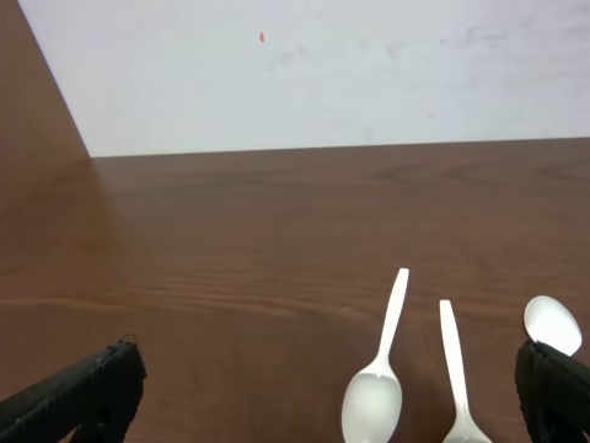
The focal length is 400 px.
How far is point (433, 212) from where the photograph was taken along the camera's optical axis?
1.430 ft

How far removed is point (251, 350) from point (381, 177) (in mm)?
298

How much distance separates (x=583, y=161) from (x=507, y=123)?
4.39 inches

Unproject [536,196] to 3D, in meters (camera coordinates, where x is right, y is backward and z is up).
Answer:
(0.272, -0.428, 0.029)

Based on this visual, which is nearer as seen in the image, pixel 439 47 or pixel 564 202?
pixel 564 202

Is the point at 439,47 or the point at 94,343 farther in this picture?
the point at 439,47

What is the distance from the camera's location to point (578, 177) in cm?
44.5

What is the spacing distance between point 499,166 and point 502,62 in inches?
5.42

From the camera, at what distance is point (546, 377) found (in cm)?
7.7

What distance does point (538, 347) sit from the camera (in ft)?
0.268

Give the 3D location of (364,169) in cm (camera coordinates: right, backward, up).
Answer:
(9.7, -54.9, 7.2)

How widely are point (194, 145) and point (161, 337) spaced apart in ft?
1.347

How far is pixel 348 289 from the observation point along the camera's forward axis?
0.356 m

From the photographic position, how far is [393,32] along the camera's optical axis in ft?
1.684

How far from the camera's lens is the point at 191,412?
280 millimetres

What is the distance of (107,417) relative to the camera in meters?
0.088

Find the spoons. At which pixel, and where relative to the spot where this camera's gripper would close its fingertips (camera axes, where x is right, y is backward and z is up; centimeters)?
(374, 394), offset (4.6, -16.3, -7.9)

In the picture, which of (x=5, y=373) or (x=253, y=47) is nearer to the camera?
(x=5, y=373)
